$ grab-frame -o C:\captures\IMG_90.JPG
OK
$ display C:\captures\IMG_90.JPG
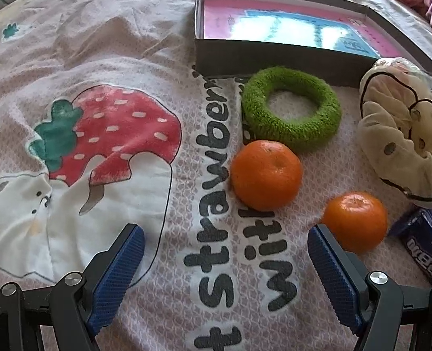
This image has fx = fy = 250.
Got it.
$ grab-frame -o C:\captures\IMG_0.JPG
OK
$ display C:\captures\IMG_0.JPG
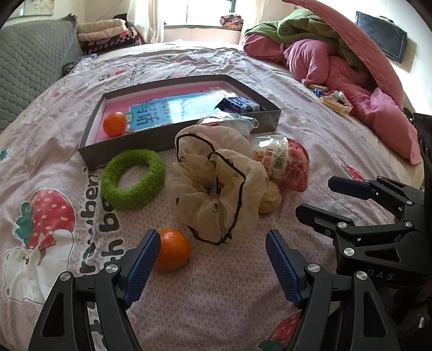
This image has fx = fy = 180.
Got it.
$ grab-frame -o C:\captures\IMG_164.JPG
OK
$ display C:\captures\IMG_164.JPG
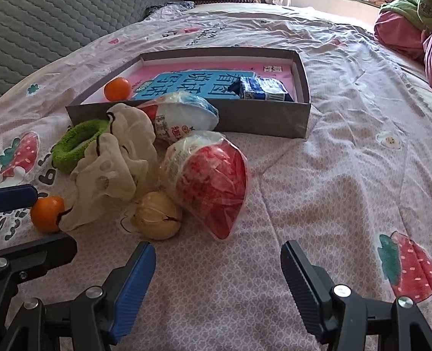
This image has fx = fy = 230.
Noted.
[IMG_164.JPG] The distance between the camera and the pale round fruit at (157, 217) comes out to fourteen centimetres.
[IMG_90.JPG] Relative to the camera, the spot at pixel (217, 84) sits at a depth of nineteen centimetres.
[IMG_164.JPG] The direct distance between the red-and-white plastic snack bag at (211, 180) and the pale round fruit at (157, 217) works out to five centimetres.
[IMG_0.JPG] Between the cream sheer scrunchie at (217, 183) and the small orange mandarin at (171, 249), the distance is seven centimetres.
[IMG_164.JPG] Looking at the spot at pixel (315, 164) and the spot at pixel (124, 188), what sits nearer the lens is the spot at pixel (124, 188).
